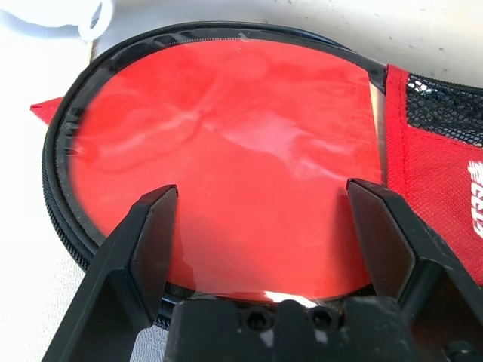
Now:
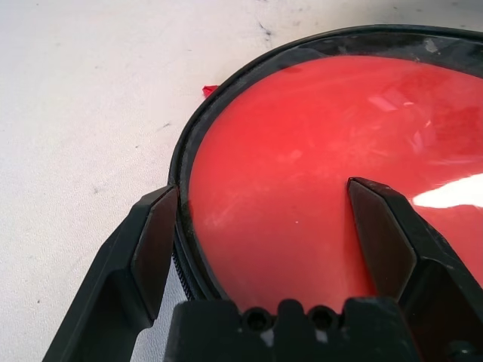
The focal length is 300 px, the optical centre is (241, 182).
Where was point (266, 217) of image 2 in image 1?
[259, 213]
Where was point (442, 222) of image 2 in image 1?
hidden
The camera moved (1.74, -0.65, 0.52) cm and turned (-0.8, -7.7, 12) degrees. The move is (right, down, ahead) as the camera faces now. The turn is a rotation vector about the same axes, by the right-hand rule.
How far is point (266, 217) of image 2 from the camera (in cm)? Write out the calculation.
Same point in image 1: (259, 213)
Lens distortion: small
Corrected for the turn = (259, 213) rotated by (0.8, 7.7, -12) degrees = (305, 201)
Disparity in x = 305 - 266 = 39 px
Pixels from centre = 305 - 241 = 64 px
Depth = (focal length * move right - pixels from centre * move ahead) / disparity = (300 * 1.74 - 64 * 0.52) / 39 = (522 - 33.28) / 39 = 488.72 / 39 = 12.5 cm
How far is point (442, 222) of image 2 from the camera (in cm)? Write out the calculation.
Same point in image 1: hidden, so can't triangulate
Depth by eye ≈ 11.3 cm
